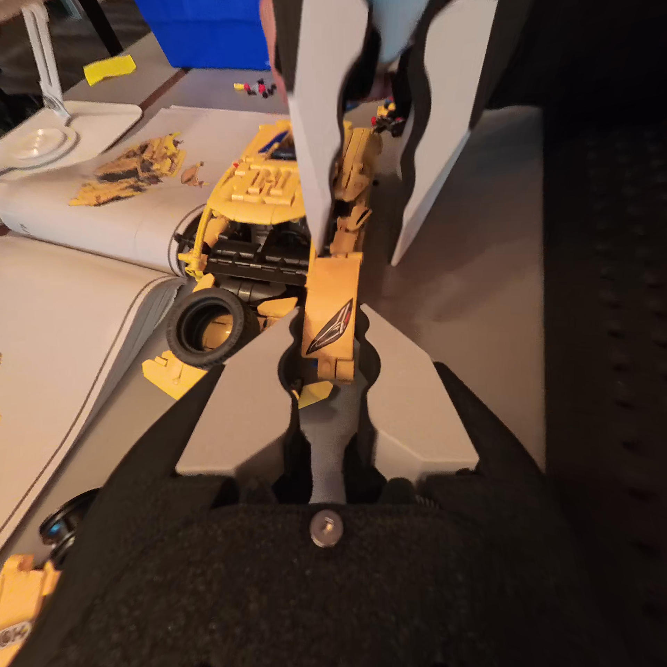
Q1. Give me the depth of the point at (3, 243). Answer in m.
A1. 0.251 m

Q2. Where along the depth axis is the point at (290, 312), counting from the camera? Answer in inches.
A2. 4.9 in

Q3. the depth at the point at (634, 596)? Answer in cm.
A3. 11.4 cm

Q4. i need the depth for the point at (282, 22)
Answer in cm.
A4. 10.5 cm

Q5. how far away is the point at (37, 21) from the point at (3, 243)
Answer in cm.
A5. 24.8 cm

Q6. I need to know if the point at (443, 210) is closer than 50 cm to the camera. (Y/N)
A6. Y

